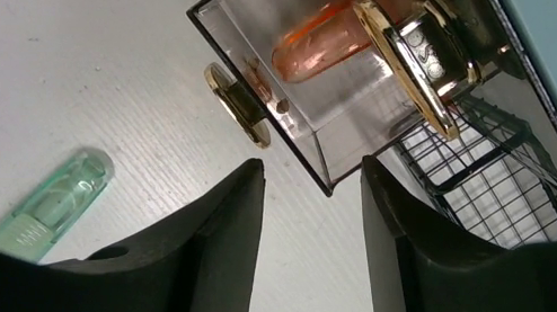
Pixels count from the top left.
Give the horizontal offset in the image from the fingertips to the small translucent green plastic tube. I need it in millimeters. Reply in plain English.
It comes to 136 millimetres left.
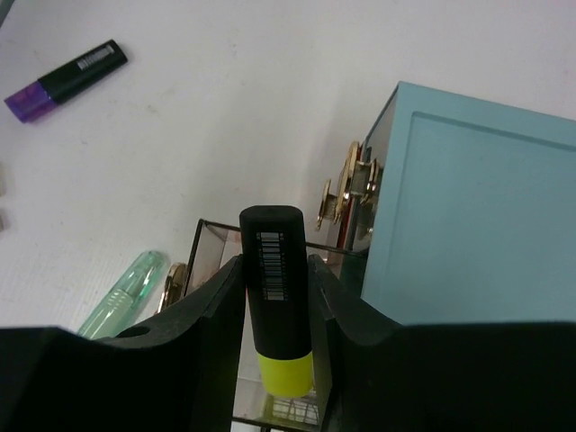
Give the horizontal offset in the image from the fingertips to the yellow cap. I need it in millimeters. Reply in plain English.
It comes to 4 millimetres right.
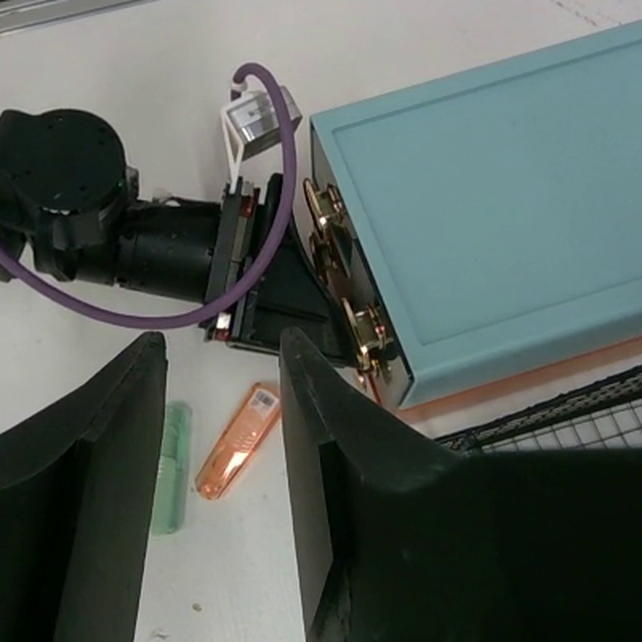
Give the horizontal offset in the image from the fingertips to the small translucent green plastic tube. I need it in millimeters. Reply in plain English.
It comes to 43 millimetres left.
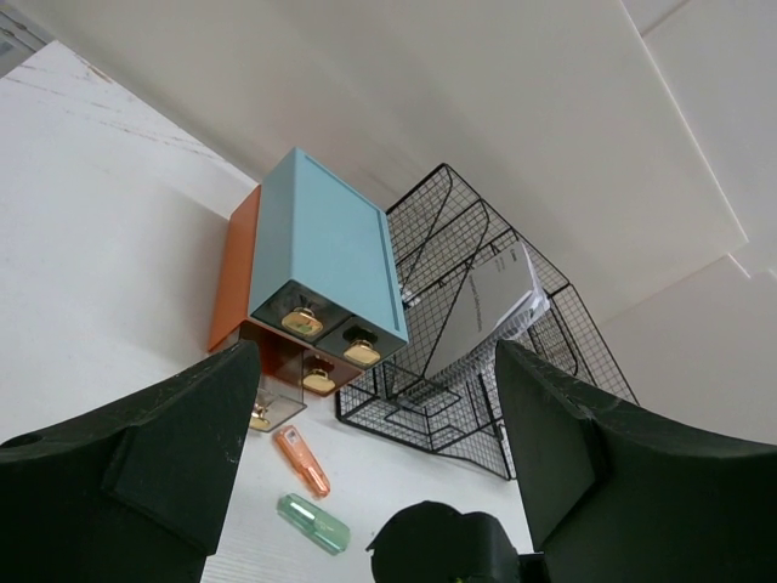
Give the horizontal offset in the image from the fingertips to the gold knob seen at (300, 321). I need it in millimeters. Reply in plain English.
It comes to 82 millimetres left.
